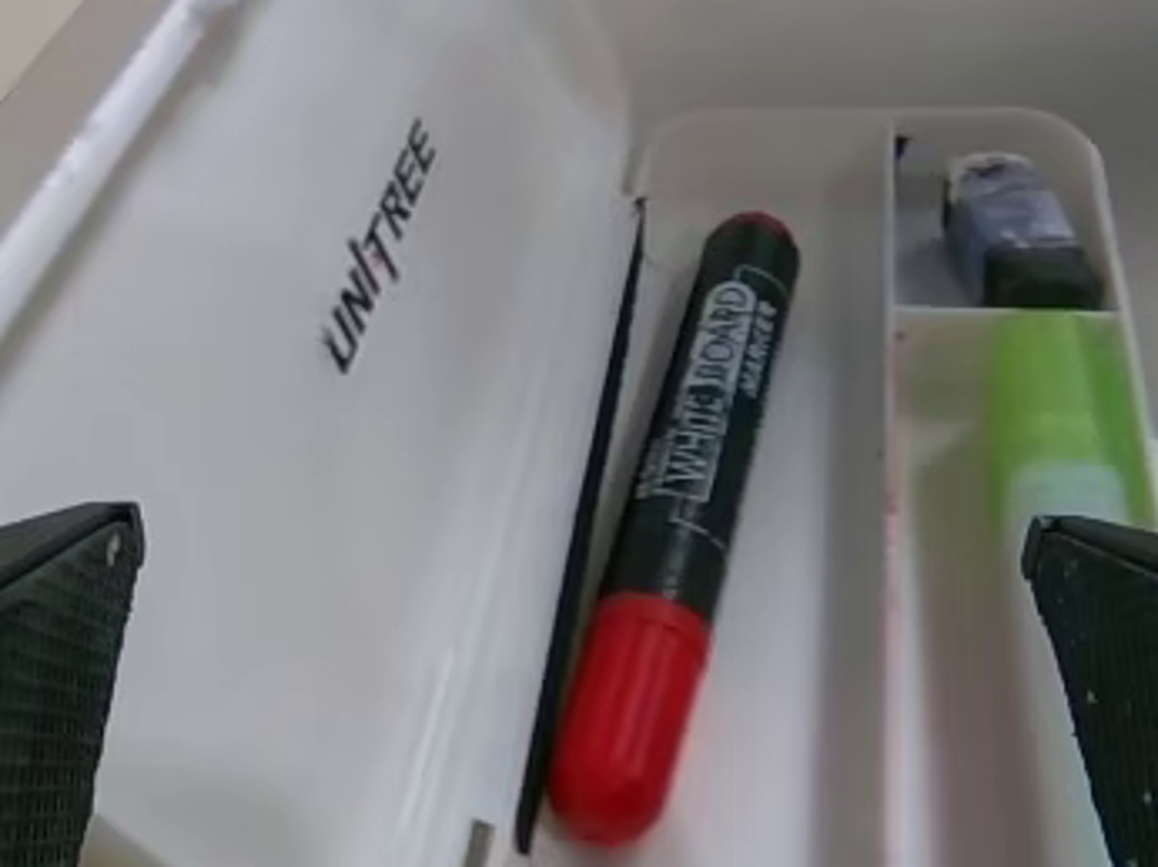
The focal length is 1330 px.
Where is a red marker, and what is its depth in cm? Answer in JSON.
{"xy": [617, 751], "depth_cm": 17.5}
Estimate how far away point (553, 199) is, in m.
0.248
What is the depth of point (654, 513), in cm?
19.8
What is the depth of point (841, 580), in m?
0.202
